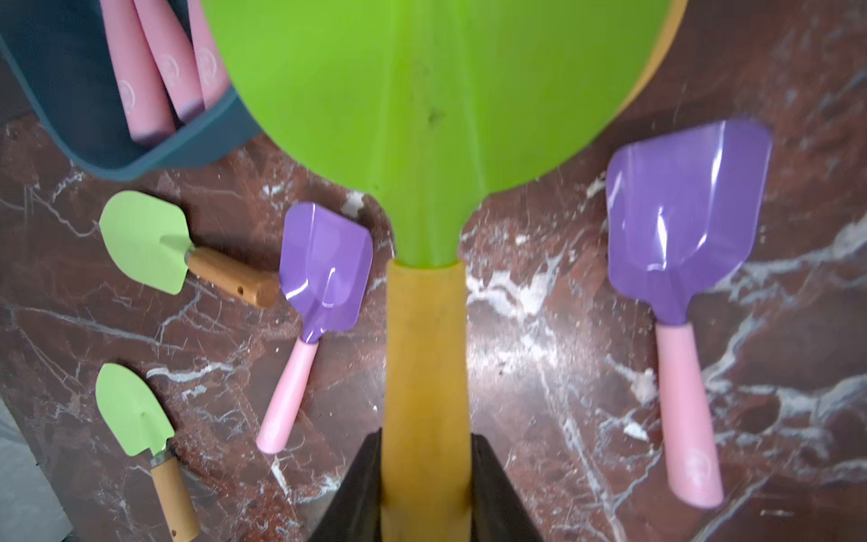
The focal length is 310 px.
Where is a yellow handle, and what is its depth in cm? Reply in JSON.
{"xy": [426, 424], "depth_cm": 6.8}
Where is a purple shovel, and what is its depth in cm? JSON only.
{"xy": [684, 187], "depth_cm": 15.9}
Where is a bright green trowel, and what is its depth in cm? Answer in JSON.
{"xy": [131, 409], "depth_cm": 32.9}
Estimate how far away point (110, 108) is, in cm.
20.8
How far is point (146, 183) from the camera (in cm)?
25.6
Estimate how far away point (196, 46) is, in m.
0.18
